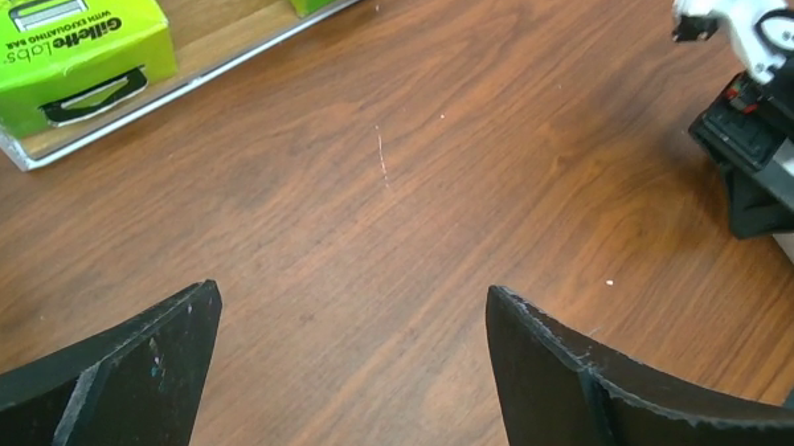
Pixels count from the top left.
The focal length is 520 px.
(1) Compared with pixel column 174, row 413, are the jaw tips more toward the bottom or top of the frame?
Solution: top
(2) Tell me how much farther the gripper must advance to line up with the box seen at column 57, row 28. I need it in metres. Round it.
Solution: 0.16 m
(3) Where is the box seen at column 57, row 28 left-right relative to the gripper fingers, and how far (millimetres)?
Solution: 151 mm to the left
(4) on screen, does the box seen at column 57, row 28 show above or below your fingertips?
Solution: above
